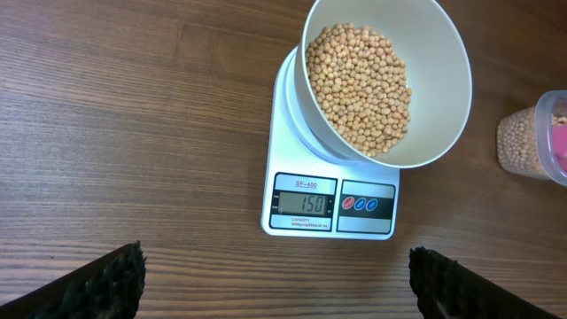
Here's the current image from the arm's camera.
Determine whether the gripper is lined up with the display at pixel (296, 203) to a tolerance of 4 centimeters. No
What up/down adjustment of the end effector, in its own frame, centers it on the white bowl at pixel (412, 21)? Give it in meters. 0.071 meters up
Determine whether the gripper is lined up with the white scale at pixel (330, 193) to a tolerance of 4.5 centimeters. No
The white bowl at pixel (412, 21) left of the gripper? No
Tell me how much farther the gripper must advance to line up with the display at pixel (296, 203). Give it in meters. 0.166 meters
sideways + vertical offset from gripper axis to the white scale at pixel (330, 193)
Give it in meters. 0.046 meters to the right, 0.089 meters down
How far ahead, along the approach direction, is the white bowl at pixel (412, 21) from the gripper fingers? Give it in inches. 9.3 inches
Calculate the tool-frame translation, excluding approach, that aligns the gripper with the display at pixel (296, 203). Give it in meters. 0.011 meters to the right, 0.092 meters down
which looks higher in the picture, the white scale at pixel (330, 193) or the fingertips The white scale at pixel (330, 193)
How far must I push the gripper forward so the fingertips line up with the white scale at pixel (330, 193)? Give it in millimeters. 180 millimeters
